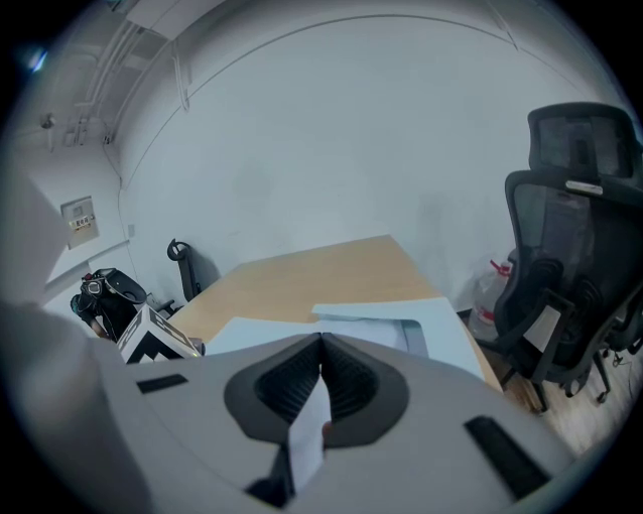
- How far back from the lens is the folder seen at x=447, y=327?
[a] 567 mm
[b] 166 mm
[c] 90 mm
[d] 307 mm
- b
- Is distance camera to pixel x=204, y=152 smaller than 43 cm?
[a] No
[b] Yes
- a
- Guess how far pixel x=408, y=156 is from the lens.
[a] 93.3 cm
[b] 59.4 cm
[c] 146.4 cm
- b
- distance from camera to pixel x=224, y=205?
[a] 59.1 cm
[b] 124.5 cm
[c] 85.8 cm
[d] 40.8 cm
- c
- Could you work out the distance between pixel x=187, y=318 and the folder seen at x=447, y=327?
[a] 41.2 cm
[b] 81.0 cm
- b
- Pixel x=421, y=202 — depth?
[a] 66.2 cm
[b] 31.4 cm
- a
